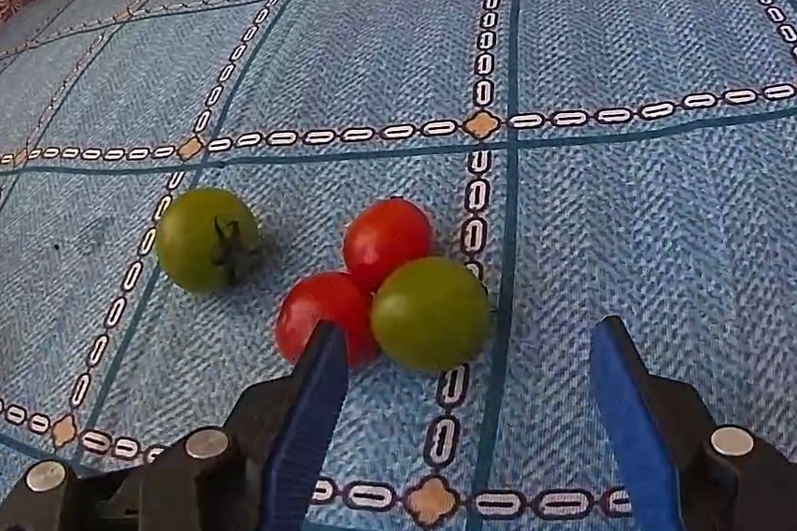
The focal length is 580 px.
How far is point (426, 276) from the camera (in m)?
0.137
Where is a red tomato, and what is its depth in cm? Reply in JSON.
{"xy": [388, 236], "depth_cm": 15.3}
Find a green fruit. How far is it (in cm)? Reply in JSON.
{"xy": [429, 311], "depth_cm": 13.3}
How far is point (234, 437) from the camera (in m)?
0.075
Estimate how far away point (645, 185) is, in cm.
17.5
